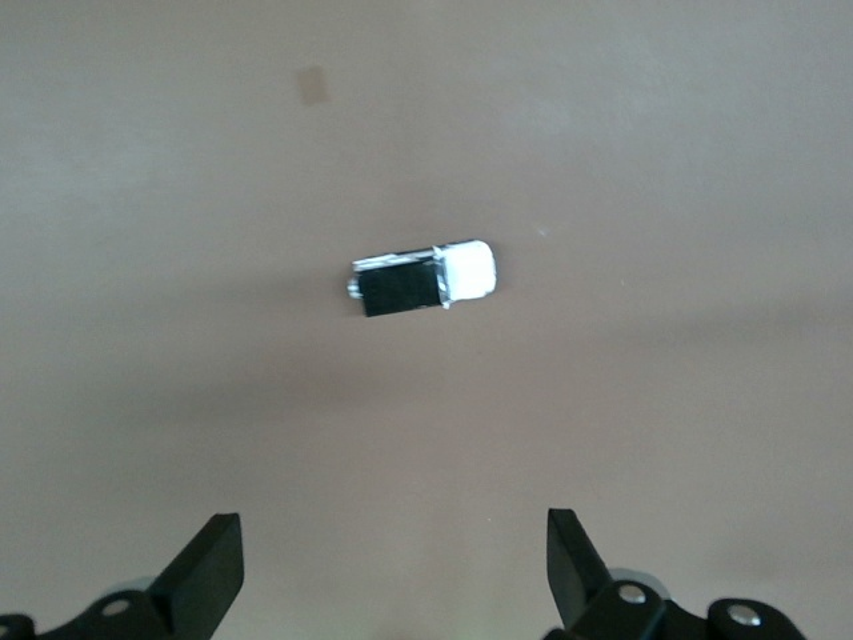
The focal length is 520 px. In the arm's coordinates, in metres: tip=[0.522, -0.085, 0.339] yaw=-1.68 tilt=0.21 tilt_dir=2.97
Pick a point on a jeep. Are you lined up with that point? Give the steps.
Jeep: at (423, 279)
Where the gripper would land: (423, 290)
Error right in the picture ~ -0.001 m
Error up in the picture ~ 0.010 m
Picture right, in the arm's axes = (cos(yaw), sin(yaw)) = (cos(-1.68), sin(-1.68)) = (-0.109, -0.994)
Picture up, in the arm's axes = (-sin(yaw), cos(yaw)) = (0.994, -0.109)
Move = error right * picture right + error up * picture up = -0.001 * (-0.109, -0.994) + 0.010 * (0.994, -0.109) = (0.010, 0.000) m
Goal = tip + move = (0.522, -0.085) + (0.010, 0.000) = (0.532, -0.085) m
Length of the move = sqrt(0.010**2 + 0.000**2) = 0.010 m
Lined up (within 0.02 m)? 0.010 < 0.02, so yes
